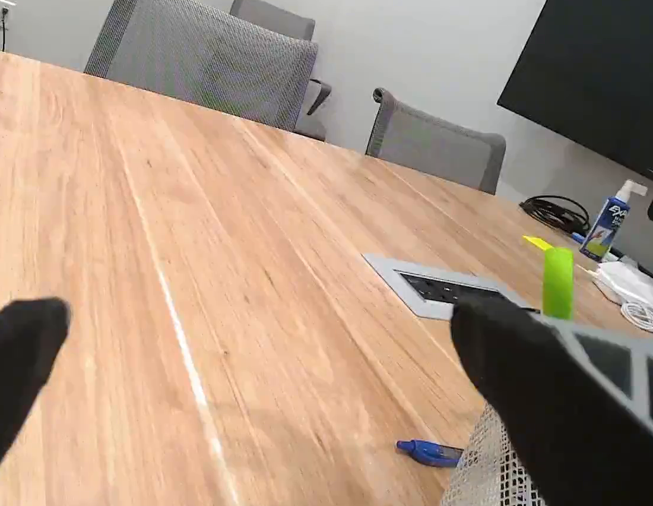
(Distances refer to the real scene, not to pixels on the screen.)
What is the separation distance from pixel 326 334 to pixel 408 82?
6.215 ft

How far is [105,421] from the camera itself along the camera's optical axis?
30.0 cm

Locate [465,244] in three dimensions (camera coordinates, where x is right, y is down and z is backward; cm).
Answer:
(22.2, -0.9, -93.2)

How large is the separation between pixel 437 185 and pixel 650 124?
52.0 cm

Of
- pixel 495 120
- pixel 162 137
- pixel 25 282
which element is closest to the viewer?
pixel 25 282

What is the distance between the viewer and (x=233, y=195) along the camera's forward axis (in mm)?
676

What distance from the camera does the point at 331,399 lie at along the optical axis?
1.348 ft

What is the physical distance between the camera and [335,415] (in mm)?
396

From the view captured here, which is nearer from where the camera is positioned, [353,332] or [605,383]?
[605,383]

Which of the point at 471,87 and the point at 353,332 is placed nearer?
the point at 353,332

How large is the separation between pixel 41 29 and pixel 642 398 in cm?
267.5

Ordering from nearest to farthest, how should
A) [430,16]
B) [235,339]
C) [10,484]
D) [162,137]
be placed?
[10,484]
[235,339]
[162,137]
[430,16]

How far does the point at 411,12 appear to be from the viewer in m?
2.25

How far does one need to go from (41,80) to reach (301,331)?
54.9cm

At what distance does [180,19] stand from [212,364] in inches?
36.73

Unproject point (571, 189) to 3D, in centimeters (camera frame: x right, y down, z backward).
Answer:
(67.6, -16.3, -160.1)

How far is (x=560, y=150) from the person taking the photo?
5.382 feet

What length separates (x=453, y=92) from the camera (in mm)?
2010

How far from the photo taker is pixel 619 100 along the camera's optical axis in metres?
1.36

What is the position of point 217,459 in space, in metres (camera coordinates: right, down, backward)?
(-0.057, 0.112, -0.316)

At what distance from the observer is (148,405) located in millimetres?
325

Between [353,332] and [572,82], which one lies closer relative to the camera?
[353,332]

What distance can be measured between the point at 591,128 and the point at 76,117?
122.8 centimetres
